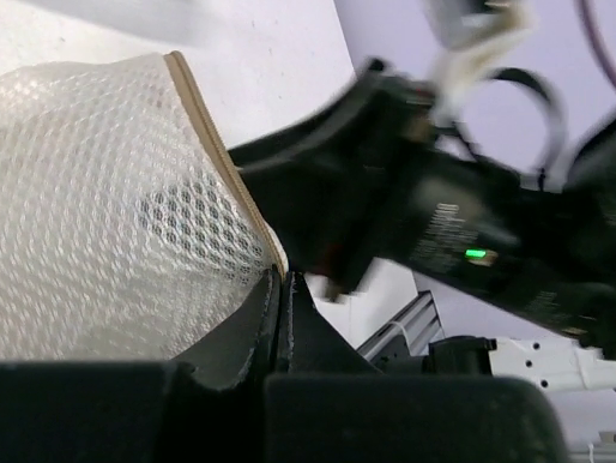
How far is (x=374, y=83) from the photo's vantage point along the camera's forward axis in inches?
6.38

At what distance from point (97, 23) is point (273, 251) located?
11.01 inches

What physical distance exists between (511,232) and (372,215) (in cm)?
6.1

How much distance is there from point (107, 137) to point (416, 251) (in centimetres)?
13.4

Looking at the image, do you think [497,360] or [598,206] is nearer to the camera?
[598,206]

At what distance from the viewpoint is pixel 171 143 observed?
7.02 inches

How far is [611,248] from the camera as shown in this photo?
16.2 centimetres

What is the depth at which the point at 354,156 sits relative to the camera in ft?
0.550

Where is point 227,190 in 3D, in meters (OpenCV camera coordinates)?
(-0.030, -0.015, 0.172)

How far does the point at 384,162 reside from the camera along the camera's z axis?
16.7cm

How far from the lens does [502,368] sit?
48.7 centimetres

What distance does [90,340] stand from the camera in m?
0.184

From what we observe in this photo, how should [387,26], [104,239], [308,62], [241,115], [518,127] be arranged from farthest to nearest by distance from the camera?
1. [387,26]
2. [518,127]
3. [308,62]
4. [241,115]
5. [104,239]

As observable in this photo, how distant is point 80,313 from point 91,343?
13 millimetres

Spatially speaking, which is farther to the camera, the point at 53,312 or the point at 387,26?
the point at 387,26

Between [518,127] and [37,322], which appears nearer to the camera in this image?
[37,322]

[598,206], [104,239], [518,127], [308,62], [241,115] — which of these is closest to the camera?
[598,206]

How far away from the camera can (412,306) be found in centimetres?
75.7

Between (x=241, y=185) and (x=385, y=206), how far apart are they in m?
0.054

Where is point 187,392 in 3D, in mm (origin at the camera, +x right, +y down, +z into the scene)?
(-10, 14, 40)

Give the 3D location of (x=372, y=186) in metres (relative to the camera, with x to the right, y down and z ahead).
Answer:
(0.023, -0.016, 0.171)

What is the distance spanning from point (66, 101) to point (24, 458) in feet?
0.649

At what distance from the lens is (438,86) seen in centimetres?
17.8
